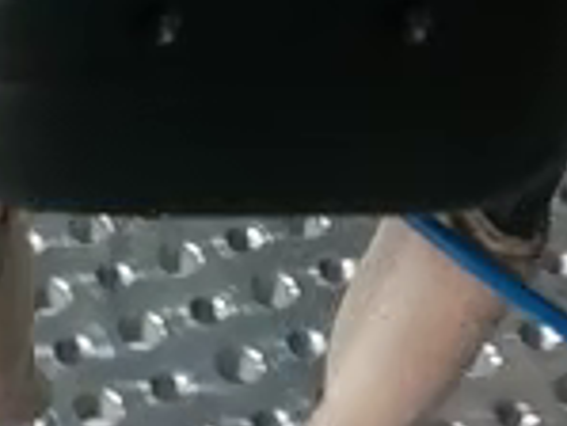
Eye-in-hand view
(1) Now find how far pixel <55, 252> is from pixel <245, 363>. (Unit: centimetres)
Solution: 4.6 centimetres
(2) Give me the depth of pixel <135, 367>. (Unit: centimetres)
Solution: 21.5 centimetres
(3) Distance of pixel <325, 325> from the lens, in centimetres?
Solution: 22.8 centimetres
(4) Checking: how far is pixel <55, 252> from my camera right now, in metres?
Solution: 0.231 metres
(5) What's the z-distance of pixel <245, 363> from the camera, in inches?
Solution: 8.7 inches
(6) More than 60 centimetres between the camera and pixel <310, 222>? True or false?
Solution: False
